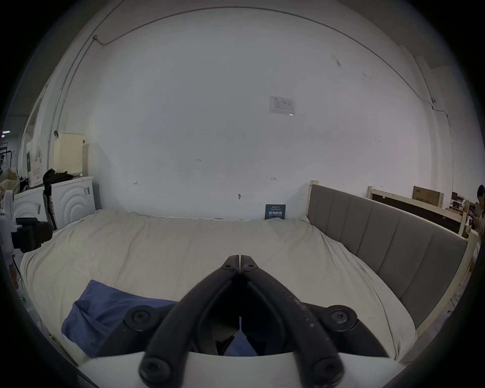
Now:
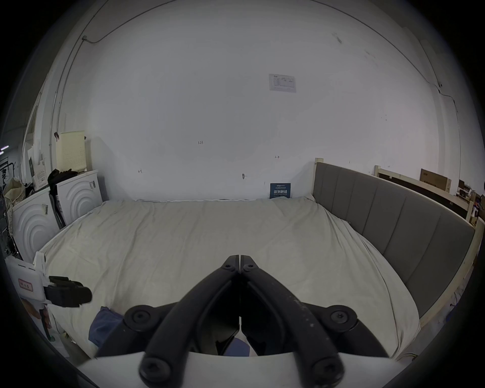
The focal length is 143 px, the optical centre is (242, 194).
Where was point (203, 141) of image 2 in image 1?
[201, 159]
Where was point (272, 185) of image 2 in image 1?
[267, 206]
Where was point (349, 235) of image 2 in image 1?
[343, 256]
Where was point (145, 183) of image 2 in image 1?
[140, 196]
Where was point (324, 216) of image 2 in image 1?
[319, 238]
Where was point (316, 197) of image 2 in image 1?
[311, 219]
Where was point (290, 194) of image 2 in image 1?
[285, 216]
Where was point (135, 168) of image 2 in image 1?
[131, 179]
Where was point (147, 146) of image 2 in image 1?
[145, 159]
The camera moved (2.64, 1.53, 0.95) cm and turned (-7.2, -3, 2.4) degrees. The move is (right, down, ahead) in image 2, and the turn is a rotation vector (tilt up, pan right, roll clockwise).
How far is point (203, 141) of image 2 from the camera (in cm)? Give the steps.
Same point in image 1: (201, 159)
Lens distortion: small
With the camera's turn undone = (201, 159) rotated by (7.2, 3, -2.4) degrees = (206, 142)
Shift in x = 206 - 203 = 3 px, too small to triangulate
Estimated depth ~ 105.5 cm
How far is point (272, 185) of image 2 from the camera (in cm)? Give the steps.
Same point in image 1: (267, 206)
Lens distortion: small
With the camera's turn undone = (267, 206) rotated by (7.2, 3, -2.4) degrees = (275, 187)
Shift in x = 275 - 272 = 3 px, too small to triangulate
Estimated depth ~ 116.4 cm
